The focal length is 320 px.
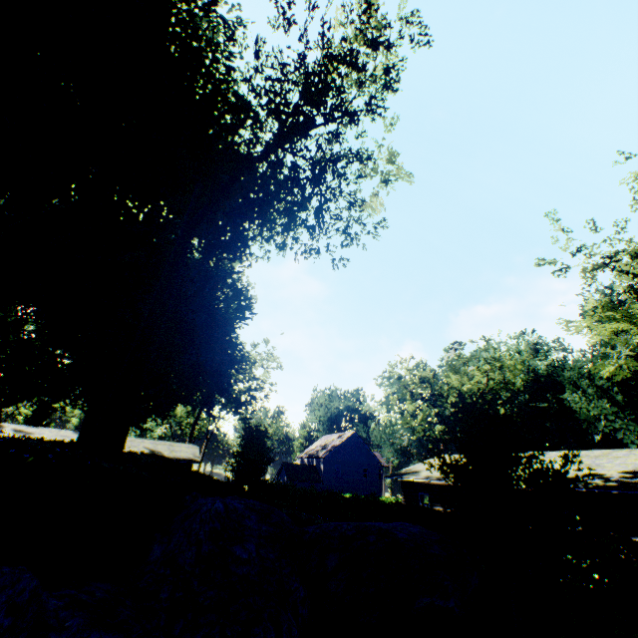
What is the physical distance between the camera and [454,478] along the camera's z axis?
7.36 meters

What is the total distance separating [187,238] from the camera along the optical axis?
1176 cm

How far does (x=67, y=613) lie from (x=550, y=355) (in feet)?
271

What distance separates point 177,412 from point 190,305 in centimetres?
3210

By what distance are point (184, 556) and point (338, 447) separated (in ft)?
158

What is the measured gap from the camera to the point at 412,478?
77.7 ft

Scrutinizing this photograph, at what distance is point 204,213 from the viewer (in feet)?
41.1

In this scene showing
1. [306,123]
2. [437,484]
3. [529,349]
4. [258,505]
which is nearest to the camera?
[258,505]

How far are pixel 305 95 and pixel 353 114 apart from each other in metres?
1.94

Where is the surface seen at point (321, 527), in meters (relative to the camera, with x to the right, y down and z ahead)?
(0.05, 4.07, 6.22)

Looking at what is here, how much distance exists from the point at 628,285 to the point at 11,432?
59.4 meters

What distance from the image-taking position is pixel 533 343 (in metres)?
64.5

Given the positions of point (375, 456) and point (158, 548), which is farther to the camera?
point (375, 456)

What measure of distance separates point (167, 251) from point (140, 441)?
91.6 feet

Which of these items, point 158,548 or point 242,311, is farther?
point 242,311

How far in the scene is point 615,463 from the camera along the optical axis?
16.4m

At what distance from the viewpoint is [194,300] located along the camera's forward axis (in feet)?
89.7

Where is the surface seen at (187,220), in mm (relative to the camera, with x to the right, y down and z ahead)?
(-5082, -3807, 12367)

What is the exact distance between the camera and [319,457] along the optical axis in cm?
4962

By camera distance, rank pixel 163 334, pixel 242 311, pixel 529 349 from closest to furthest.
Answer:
1. pixel 163 334
2. pixel 242 311
3. pixel 529 349

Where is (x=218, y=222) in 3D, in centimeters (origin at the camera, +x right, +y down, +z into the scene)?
(-705, -677, 2245)

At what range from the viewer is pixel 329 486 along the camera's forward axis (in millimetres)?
47562

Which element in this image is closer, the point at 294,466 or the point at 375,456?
the point at 294,466
